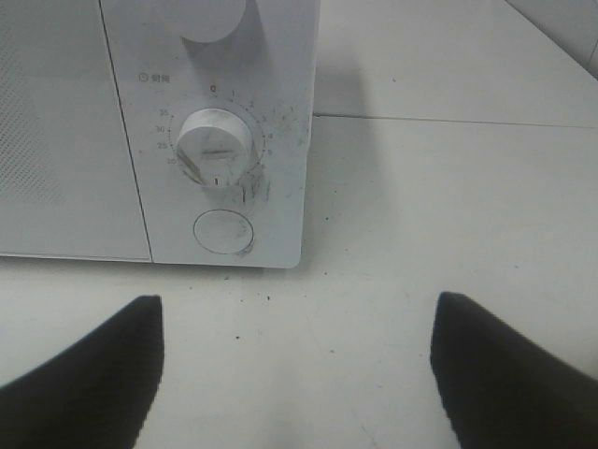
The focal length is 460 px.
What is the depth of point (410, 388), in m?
0.252
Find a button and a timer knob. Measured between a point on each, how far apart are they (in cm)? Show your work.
Button: pixel (222, 231), depth ≈ 28.1 cm
Timer knob: pixel (215, 142), depth ≈ 22.6 cm
Gap across the image ≈ 4.6 cm
Depth gap = 28.1 - 22.6 = 5.5 cm
Distance = √(gap across the image² + depth gap²) = √(4.6² + 5.5²) = 7.2 cm
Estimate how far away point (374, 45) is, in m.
0.716
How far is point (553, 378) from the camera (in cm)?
7.8
